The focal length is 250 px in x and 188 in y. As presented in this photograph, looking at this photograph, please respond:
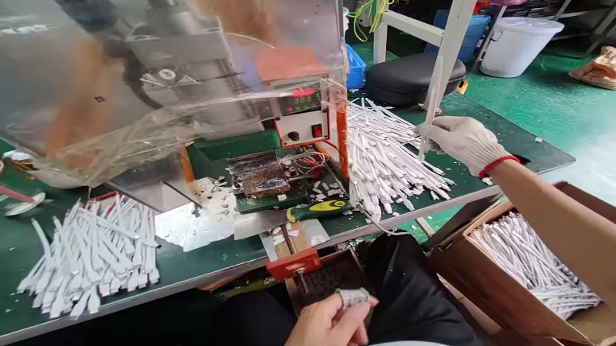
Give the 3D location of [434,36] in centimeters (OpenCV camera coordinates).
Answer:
(28.2, -40.6, 50.0)

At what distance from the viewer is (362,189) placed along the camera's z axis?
18.22 inches

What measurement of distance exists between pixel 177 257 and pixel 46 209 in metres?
0.340

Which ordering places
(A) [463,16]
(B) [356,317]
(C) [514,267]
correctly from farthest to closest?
1. (C) [514,267]
2. (A) [463,16]
3. (B) [356,317]

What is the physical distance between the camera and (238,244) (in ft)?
1.476

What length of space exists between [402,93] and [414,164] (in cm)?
29.2

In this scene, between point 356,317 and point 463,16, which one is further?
point 463,16

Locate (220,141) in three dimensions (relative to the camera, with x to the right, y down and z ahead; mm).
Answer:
(-106, -52, 322)

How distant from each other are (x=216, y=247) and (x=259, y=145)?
0.259 metres

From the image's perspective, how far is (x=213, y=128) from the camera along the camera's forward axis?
262 mm

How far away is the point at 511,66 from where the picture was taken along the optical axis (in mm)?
1887

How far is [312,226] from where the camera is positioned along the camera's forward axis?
0.444m

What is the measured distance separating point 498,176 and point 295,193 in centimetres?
31.8

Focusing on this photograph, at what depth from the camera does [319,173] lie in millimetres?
539

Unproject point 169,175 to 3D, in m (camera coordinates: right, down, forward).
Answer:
(-0.286, 0.005, 0.567)

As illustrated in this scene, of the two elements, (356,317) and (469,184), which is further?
(469,184)

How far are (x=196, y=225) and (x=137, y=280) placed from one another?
12.1 centimetres

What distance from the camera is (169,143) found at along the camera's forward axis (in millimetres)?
252

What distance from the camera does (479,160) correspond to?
0.309 metres

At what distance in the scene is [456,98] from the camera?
680mm

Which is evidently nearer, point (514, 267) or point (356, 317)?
point (356, 317)

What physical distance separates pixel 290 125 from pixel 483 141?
257 mm

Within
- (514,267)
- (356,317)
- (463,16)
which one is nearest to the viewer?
(356,317)
